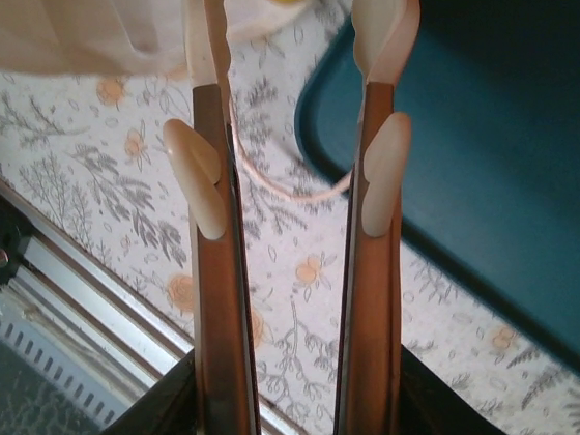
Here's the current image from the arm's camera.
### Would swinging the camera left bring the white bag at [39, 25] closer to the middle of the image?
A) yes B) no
A)

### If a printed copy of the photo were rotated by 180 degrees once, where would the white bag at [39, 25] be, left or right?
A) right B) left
A)

